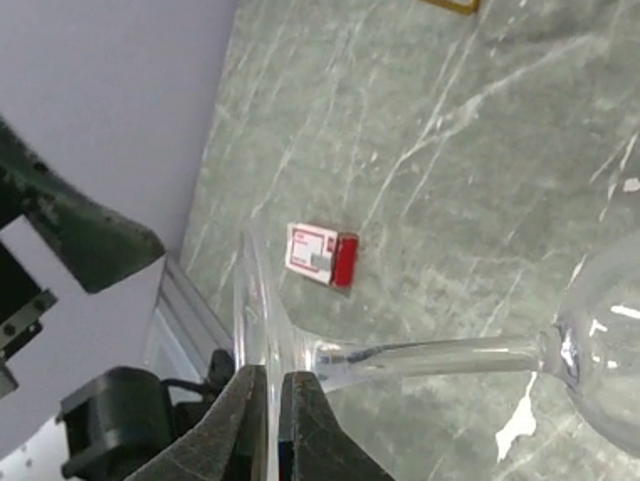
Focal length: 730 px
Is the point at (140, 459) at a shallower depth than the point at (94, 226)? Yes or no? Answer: No.
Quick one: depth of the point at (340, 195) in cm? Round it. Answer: 53cm.
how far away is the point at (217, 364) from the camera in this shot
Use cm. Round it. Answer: 66cm.
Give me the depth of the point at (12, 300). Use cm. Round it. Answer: 35cm.
